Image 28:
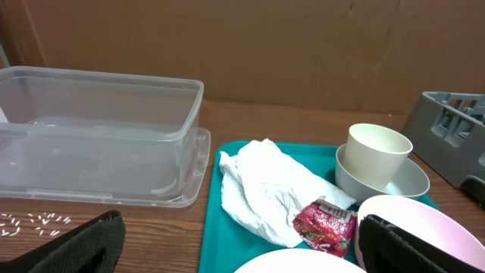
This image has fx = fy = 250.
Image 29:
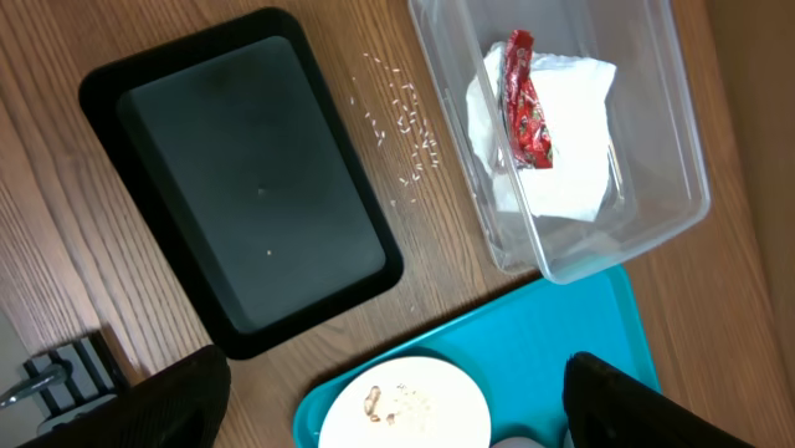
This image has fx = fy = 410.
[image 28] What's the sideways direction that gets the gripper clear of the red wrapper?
Left.
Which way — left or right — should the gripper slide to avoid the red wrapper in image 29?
Left.
